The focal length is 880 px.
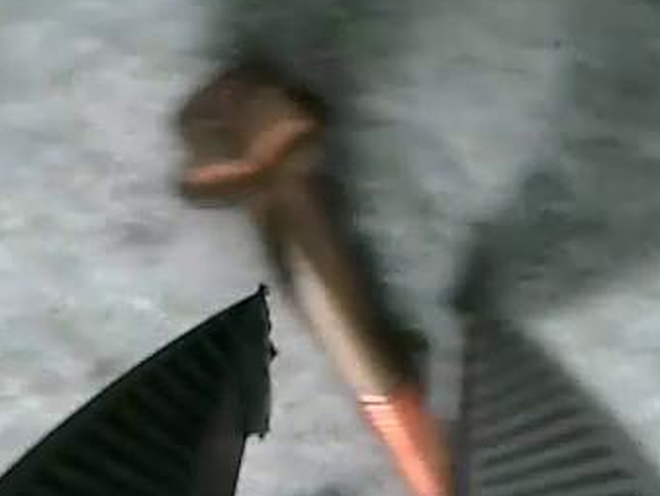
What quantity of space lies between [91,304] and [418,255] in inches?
1.96

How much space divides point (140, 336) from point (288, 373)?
22mm

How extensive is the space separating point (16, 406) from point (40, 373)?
0.010 m

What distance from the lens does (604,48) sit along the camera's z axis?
0.086 metres

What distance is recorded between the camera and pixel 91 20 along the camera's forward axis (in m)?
0.098

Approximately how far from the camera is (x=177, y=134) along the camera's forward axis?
10.7 cm

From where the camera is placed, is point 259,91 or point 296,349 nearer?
point 259,91

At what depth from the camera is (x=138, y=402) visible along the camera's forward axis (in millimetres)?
109

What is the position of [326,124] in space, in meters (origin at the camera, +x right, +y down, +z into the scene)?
(0.000, -0.014, 0.101)

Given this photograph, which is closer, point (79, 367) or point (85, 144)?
point (85, 144)

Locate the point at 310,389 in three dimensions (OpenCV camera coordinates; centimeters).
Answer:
(-0.3, 2.0, 12.4)

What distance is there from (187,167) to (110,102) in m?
0.012

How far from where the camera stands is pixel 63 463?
0.099 metres

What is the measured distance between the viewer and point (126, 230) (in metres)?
0.116

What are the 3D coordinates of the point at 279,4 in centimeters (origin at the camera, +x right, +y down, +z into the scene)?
(-0.6, -2.6, 9.4)

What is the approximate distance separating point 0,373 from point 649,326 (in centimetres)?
9.6

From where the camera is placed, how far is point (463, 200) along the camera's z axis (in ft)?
0.325

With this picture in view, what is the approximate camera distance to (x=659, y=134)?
9.0 centimetres

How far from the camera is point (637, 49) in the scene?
0.279ft

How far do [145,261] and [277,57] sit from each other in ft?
0.119

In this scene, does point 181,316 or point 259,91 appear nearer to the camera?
point 259,91
